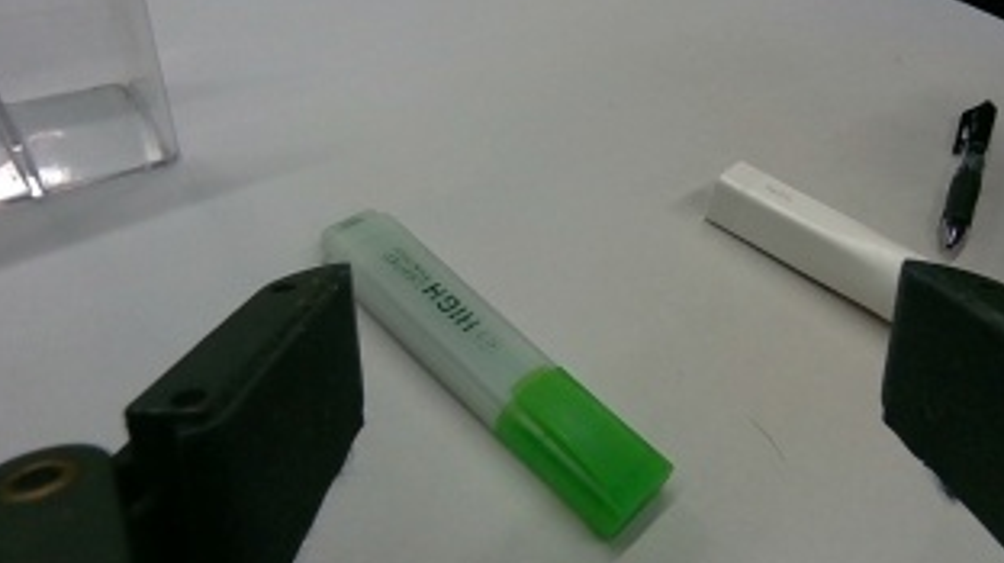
The green highlighter less wide than 1.3 centimeters? Answer yes or no.
no
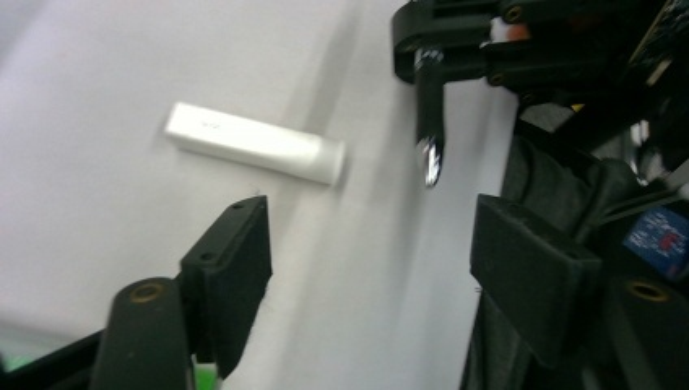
The white glue stick less wide than 1 centimeter? Answer yes or no.
no
